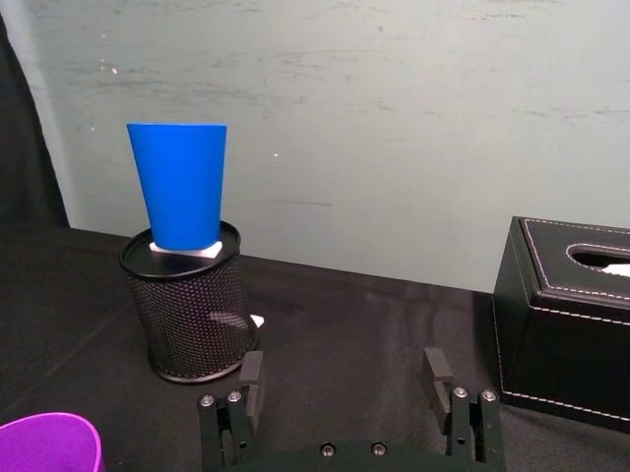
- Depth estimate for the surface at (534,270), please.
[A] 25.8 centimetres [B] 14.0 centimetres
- [A]
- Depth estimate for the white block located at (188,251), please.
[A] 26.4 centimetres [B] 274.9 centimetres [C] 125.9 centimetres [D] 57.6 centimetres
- [A]
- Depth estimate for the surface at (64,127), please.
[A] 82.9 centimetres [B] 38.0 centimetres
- [A]
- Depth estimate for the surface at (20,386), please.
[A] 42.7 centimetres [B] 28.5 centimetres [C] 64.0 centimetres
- [B]
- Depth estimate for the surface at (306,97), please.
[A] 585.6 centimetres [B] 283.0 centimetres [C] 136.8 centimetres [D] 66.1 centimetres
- [D]
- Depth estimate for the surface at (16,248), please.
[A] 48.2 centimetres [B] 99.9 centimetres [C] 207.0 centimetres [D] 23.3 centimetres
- [A]
